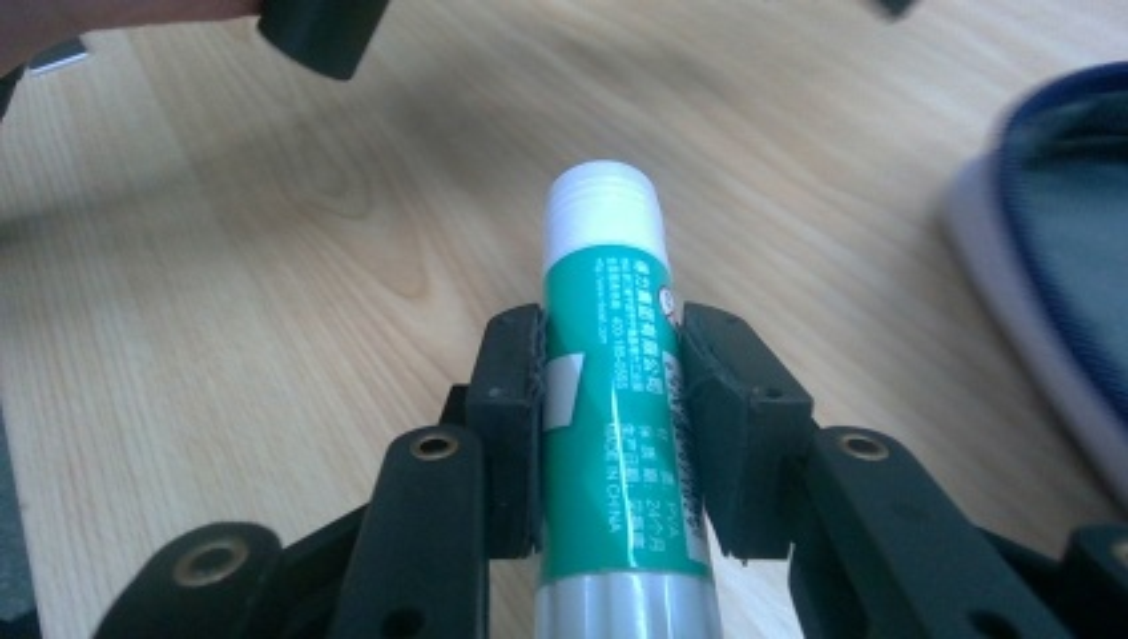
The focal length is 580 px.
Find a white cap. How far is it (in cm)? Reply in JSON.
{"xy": [605, 211], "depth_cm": 11.8}
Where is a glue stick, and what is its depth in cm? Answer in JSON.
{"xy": [623, 589], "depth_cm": 6.9}
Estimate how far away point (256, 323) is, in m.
0.151
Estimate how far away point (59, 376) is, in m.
0.143
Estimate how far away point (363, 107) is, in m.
0.203
